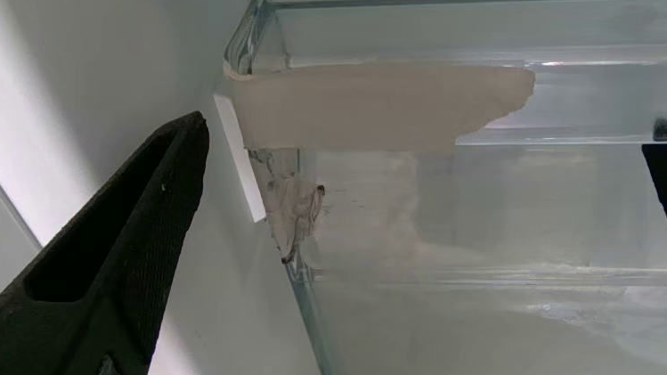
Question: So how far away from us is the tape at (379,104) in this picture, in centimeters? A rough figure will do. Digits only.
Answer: 11

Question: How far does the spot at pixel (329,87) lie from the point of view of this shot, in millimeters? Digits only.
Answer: 106

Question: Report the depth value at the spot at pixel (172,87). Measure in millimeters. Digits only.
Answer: 130

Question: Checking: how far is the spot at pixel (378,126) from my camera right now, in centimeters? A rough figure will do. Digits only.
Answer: 11

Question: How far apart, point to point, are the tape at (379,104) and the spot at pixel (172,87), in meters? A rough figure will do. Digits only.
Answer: 0.05

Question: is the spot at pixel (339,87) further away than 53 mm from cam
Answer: yes

